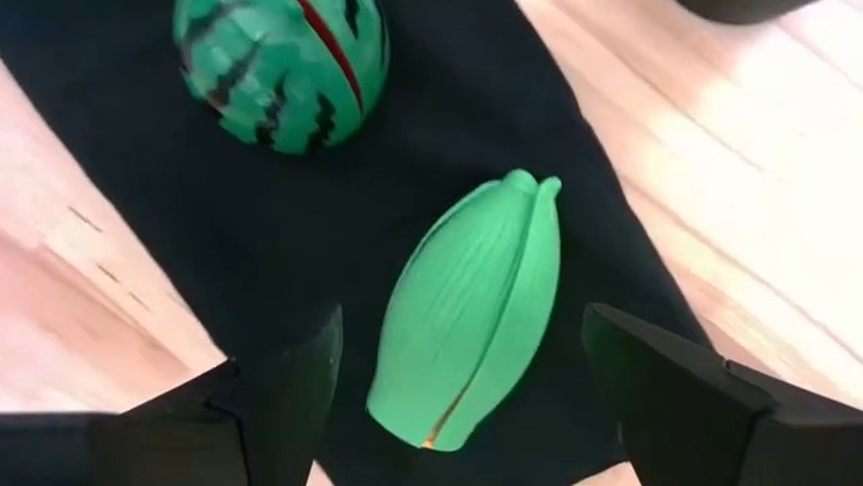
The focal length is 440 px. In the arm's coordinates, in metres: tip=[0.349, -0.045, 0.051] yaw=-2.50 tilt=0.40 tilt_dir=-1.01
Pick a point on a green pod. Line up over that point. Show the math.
Green pod: pixel (472, 301)
Spot straight below the gripper: (462, 313)
Offset right in the picture ~ 0.002 m
Offset up in the picture ~ 0.003 m
Picture right, in the arm's axes = (cos(yaw), sin(yaw)) = (cos(-2.50), sin(-2.50)) = (-0.801, -0.598)
Picture up, in the arm's axes = (-sin(yaw), cos(yaw)) = (0.598, -0.801)
Move = offset right * picture right + offset up * picture up = 0.002 * (-0.801, -0.598) + 0.003 * (0.598, -0.801) = (0.000, -0.004) m
Target = tip + move = (0.349, -0.045) + (0.000, -0.004) = (0.349, -0.049) m
Length of the move = sqrt(0.000**2 + (-0.004)**2) = 0.004 m
Lined up to begin with (within 0.02 m)? 0.004 < 0.02, so yes
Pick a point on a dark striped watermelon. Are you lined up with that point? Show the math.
Dark striped watermelon: pixel (286, 58)
Spot straight below the gripper: (462, 313)
Offset right in the picture ~ -0.051 m
Offset up in the picture ~ 0.073 m
Picture right, in the arm's axes = (cos(yaw), sin(yaw)) = (cos(-2.50), sin(-2.50)) = (-0.801, -0.598)
Picture up, in the arm's axes = (-sin(yaw), cos(yaw)) = (0.598, -0.801)
Move = offset right * picture right + offset up * picture up = -0.051 * (-0.801, -0.598) + 0.073 * (0.598, -0.801) = (0.085, -0.028) m
Target = tip + move = (0.349, -0.045) + (0.085, -0.028) = (0.434, -0.073) m
Length of the move = sqrt(0.085**2 + (-0.028)**2) = 0.089 m
Lined up (within 0.02 m)? 0.089 >= 0.02, so no
